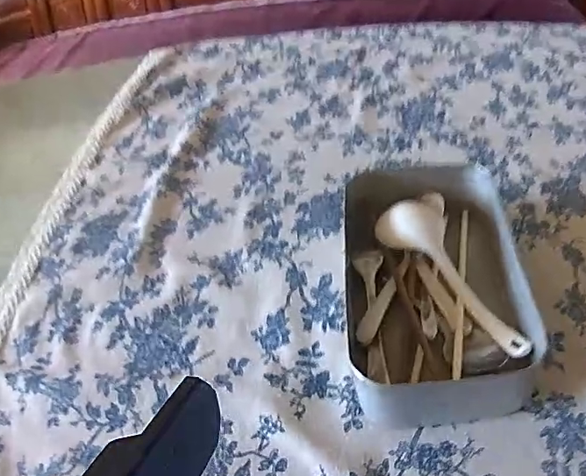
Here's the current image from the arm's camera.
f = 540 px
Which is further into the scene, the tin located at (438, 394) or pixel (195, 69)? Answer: pixel (195, 69)
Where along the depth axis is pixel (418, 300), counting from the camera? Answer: about 39.4 cm
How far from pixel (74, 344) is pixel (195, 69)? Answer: about 50.5 cm
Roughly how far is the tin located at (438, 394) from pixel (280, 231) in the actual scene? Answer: about 23.6 cm
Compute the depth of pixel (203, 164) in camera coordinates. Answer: about 59.5 cm
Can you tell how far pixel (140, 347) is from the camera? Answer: about 42.0 cm
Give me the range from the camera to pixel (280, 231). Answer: about 49.1 cm
